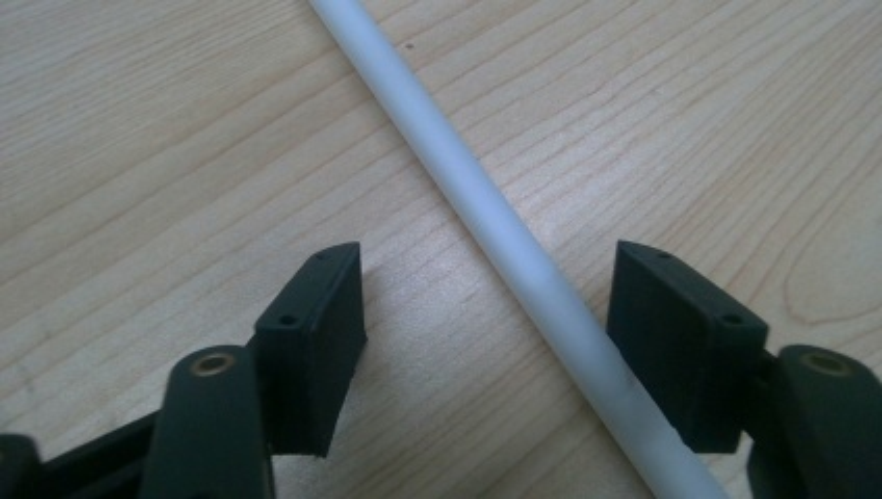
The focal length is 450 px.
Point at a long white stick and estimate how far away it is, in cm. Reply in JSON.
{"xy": [672, 470], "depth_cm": 8.2}
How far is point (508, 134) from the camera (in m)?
0.126
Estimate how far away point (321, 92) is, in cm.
13.0
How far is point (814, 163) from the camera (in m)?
0.124
